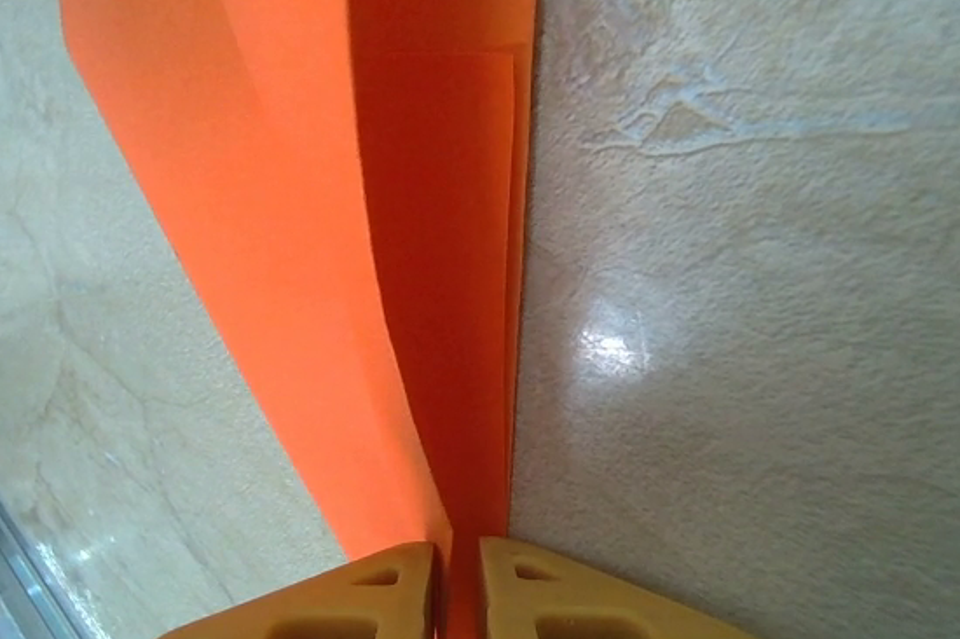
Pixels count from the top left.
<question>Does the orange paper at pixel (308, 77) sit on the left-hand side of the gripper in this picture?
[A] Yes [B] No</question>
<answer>A</answer>
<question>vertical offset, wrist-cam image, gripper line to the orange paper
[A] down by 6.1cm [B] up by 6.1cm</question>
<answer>B</answer>
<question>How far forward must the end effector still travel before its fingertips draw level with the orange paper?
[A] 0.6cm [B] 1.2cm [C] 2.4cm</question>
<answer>C</answer>
